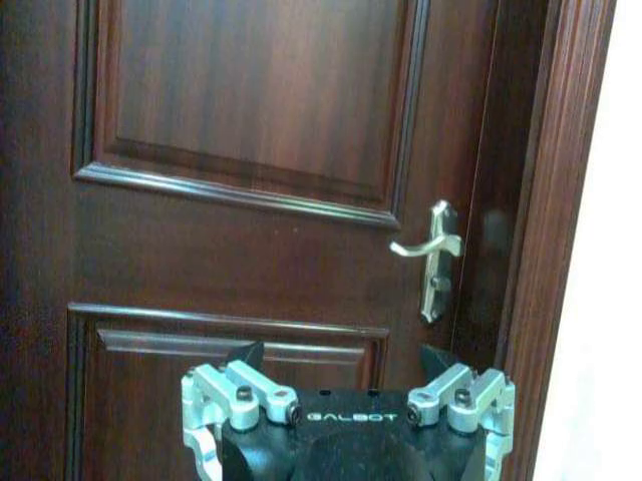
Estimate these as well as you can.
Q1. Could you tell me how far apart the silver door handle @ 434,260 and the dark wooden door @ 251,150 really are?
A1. A string stretched from the silver door handle @ 434,260 to the dark wooden door @ 251,150 would measure 11.9 inches.

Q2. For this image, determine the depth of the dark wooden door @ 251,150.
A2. The camera sees the dark wooden door @ 251,150 at a depth of 17.8 inches.

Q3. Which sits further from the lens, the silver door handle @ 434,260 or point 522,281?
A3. Of the two, point 522,281 and the silver door handle @ 434,260, the farther is the silver door handle @ 434,260.

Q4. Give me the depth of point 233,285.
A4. The distance from the camera to point 233,285 is 18.3 inches.

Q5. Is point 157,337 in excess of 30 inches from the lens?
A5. No.

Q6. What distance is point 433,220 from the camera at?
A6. The distance from the camera to point 433,220 comes out to 20.2 inches.

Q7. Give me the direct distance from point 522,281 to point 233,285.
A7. Point 233,285 lies at a distance from point 522,281 of about 15.6 inches.

